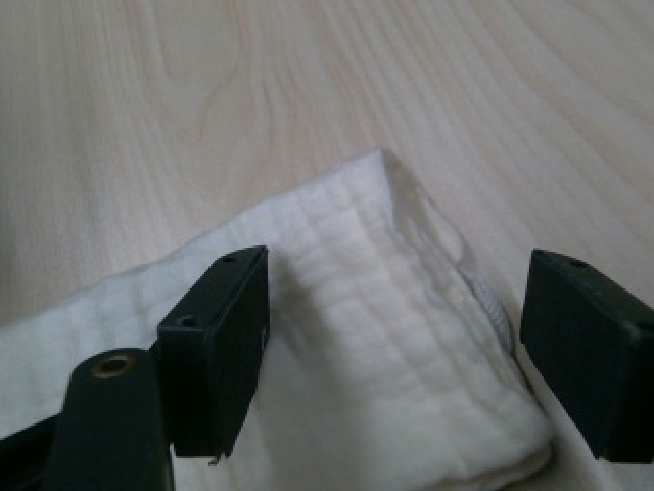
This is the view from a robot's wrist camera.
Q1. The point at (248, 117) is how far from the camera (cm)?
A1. 14.8 cm

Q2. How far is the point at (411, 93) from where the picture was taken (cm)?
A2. 14.3 cm

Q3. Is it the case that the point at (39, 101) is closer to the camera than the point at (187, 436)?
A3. no

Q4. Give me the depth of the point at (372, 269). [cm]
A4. 11.8 cm

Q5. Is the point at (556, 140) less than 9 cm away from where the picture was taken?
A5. no

